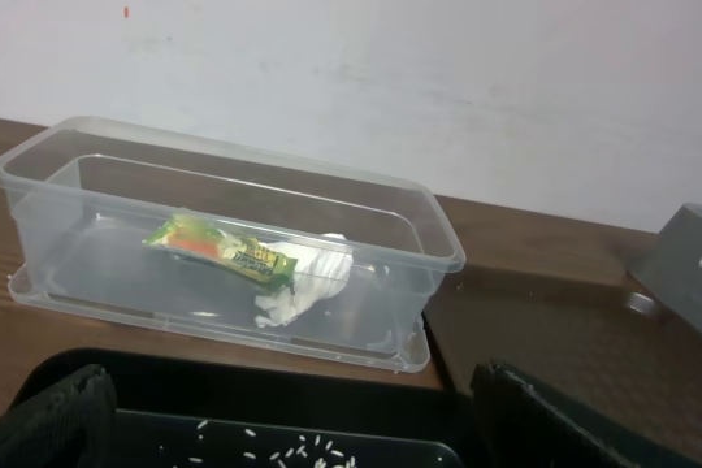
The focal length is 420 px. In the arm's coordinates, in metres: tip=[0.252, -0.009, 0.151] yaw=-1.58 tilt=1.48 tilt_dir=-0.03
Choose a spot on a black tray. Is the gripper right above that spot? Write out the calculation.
Black tray: pixel (401, 427)
Spot straight below the gripper: below the image
Offset right in the image ≈ 0.105 m
Offset up in the image ≈ 0.101 m
Image right, in the arm's axes = (cos(yaw), sin(yaw)) = (cos(-1.58), sin(-1.58)) = (-0.009, -1.000)
Image up, in the arm's axes = (-sin(yaw), cos(yaw)) = (1.000, -0.009)
Move = offset right × image right + offset up × image up = 0.105 × (-0.009, -1.000) + 0.101 × (1.000, -0.009) = (0.100, -0.106) m
New position = tip + move = (0.252, -0.009) + (0.100, -0.106) = (0.352, -0.115) m
Length of the move = √(0.100² + (-0.106)²) = 0.146 m
Lined up (within 0.02 m)? 0.146 ≥ 0.02, so no
